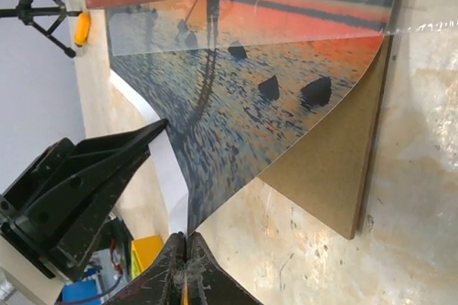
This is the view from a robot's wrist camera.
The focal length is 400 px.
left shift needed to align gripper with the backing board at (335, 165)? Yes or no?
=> No.
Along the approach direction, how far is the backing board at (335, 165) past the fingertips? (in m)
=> ~0.027 meters.
